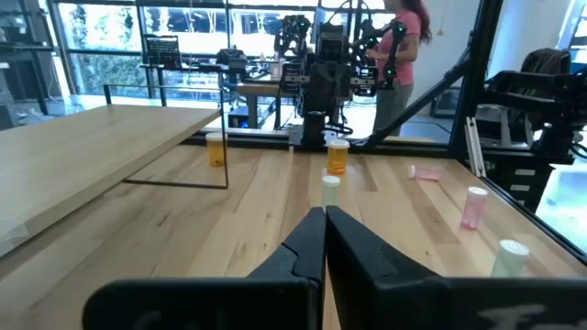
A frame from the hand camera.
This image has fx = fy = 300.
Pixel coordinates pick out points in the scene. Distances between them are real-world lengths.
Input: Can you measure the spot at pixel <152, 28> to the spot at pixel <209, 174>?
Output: 12.7 feet.
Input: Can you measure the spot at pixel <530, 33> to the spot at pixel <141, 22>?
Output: 14.8 feet.
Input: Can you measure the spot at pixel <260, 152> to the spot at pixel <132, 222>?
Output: 1.2 feet.
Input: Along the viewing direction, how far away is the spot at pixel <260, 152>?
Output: 2.4 feet.
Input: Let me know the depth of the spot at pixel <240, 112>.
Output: 9.2 feet.
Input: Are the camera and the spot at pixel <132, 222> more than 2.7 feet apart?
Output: No.
